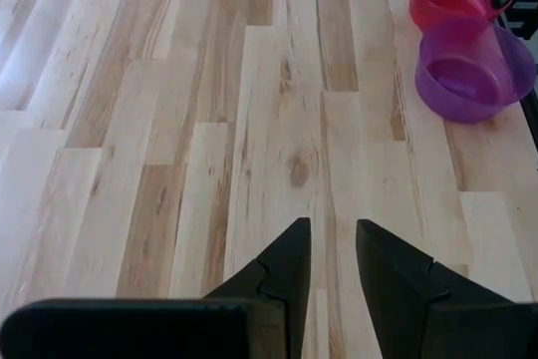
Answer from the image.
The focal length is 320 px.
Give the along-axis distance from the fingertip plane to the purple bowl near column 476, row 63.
The gripper's remaining advance to be level with the purple bowl is 30.8 cm.
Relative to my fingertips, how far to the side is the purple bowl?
Compared with the fingertips, the purple bowl sits off to the side by 19.1 cm right.
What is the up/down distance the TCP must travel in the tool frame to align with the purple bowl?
Relative to where the jaws point in the wrist view, the purple bowl is 6.0 cm up.
